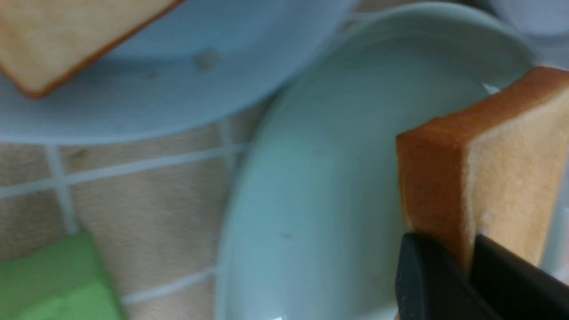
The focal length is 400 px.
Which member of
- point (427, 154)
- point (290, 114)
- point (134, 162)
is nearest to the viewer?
point (427, 154)

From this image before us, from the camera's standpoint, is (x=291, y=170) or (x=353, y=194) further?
(x=353, y=194)

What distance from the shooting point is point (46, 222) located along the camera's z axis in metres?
0.112

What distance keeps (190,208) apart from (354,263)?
0.080m

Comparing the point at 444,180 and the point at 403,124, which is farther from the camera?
the point at 403,124

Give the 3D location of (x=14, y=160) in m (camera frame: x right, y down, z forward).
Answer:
(-0.073, -0.001, 0.108)

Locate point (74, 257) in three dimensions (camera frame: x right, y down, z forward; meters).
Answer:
(-0.052, 0.023, 0.099)

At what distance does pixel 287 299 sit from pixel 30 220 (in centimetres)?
9.2

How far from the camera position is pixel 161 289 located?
5.14 inches

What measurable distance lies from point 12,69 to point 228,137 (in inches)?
2.52

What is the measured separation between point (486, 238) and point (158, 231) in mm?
96

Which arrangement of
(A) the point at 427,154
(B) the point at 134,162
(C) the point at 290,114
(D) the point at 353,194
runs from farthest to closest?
(D) the point at 353,194 → (C) the point at 290,114 → (B) the point at 134,162 → (A) the point at 427,154

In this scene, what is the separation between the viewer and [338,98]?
0.518ft

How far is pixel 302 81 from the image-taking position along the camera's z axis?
14.7cm

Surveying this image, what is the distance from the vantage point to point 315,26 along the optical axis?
133 millimetres

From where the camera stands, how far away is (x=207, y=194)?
13.6 centimetres

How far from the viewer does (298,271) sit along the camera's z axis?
15.7 cm

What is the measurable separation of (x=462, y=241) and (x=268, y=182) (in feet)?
0.221

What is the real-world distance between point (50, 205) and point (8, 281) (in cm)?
2.5

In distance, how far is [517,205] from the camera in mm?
120

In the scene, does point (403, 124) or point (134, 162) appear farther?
point (403, 124)

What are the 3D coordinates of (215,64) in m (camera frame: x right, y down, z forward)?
(-0.023, -0.032, 0.129)

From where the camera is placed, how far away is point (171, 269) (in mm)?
132
